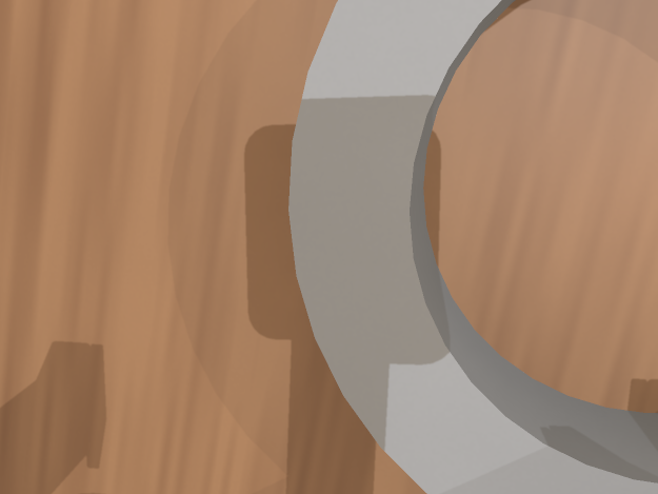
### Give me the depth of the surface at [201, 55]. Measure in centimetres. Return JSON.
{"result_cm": 12.7}

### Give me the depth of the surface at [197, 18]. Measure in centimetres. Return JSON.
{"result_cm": 12.6}

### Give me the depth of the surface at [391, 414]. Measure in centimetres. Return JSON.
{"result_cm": 10.8}

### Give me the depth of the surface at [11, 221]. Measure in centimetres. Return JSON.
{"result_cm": 14.1}

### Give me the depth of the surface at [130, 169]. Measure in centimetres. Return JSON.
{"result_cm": 13.4}

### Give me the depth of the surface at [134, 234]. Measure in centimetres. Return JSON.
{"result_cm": 13.7}

